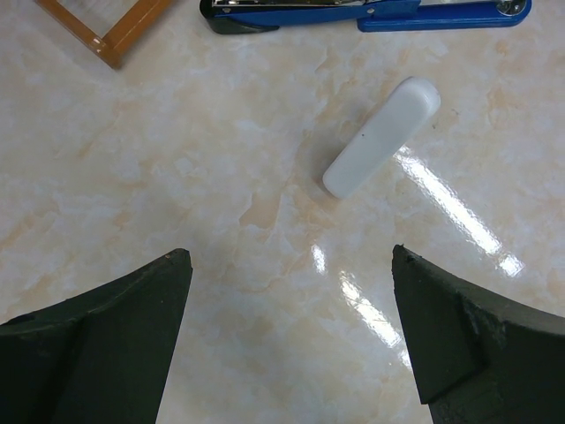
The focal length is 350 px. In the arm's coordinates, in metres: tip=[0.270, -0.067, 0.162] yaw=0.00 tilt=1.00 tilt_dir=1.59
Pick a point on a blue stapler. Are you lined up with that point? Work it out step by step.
Blue stapler: at (228, 17)
Spot straight below the gripper: (298, 257)
Gap right in the picture ≈ -0.057 m
Gap up in the picture ≈ 0.202 m
Picture right, in the arm's axes = (cos(yaw), sin(yaw)) = (cos(0.00), sin(0.00)) = (1.000, 0.000)
Picture up, in the arm's axes = (-sin(yaw), cos(yaw)) = (0.000, 1.000)
Move = gap right * picture right + gap up * picture up = -0.057 * (1.000, 0.000) + 0.202 * (0.000, 1.000) = (-0.057, 0.202) m
Goal = tip + move = (0.270, -0.067) + (-0.057, 0.202) = (0.213, 0.135) m
Length of the move = sqrt((-0.057)^2 + 0.202^2) = 0.210 m
Lined up (within 0.02 m)? 0.210 >= 0.02, so no
